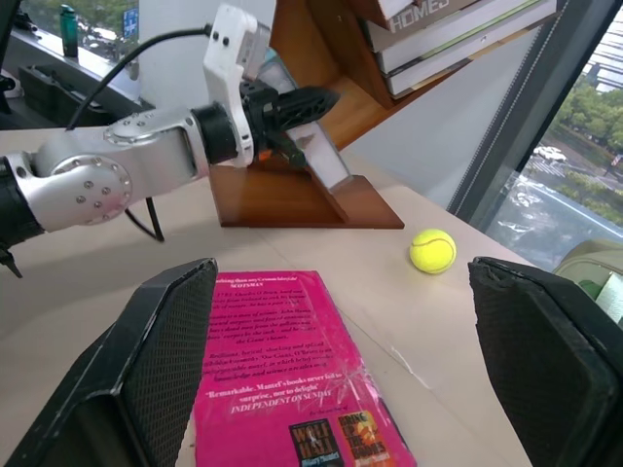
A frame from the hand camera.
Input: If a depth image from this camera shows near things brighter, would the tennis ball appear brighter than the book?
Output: no
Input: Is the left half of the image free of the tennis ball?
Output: yes
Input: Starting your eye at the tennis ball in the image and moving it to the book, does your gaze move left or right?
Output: left
